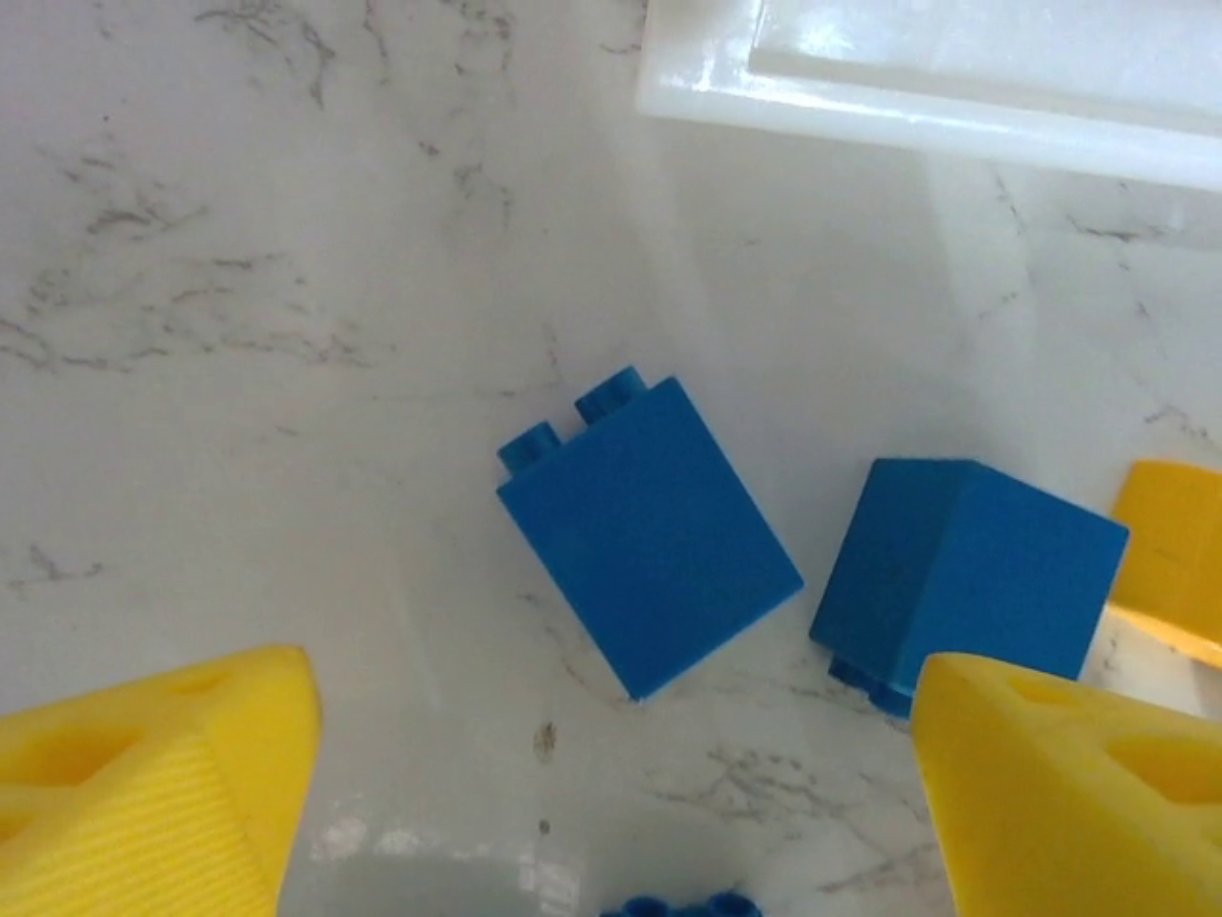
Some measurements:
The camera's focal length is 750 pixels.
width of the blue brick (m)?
0.031 metres
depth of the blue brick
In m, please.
0.112 metres
